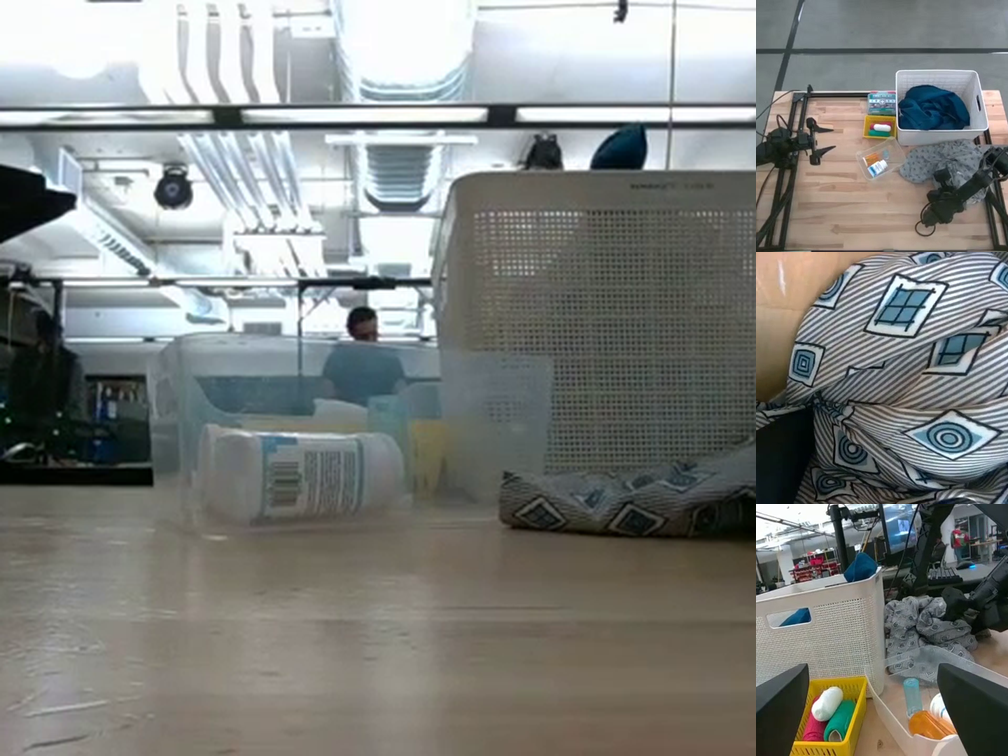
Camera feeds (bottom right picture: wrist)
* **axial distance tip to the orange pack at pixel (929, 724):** 12.2cm
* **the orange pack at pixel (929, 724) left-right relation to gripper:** Right
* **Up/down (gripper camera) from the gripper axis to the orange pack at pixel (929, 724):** Down
